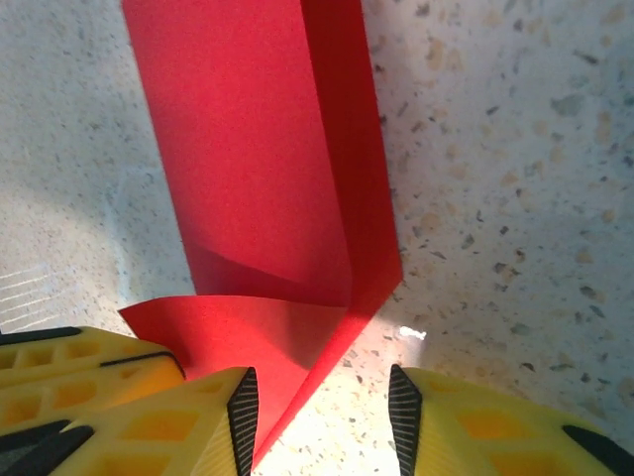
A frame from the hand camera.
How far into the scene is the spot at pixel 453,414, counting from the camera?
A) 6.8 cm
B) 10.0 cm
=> A) 6.8 cm
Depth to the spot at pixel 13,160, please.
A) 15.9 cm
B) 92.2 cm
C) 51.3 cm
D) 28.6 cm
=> D) 28.6 cm
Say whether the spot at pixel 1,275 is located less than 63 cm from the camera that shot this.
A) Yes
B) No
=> A) Yes
